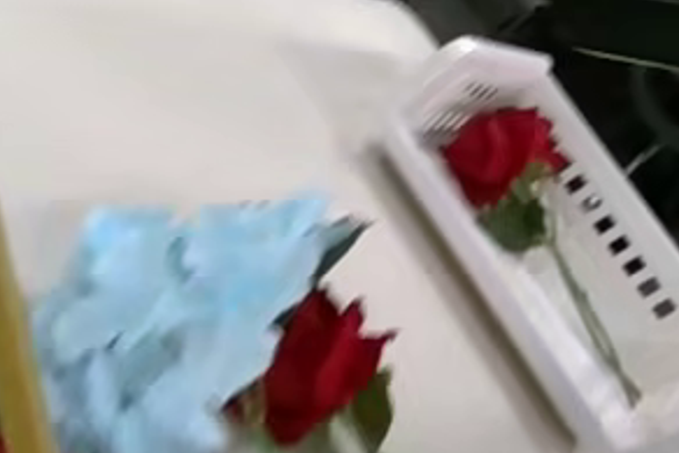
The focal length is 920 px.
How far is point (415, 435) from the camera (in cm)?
57.2
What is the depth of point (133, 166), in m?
0.534
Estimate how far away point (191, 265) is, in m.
0.372
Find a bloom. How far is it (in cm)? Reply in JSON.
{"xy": [319, 356], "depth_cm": 45.1}
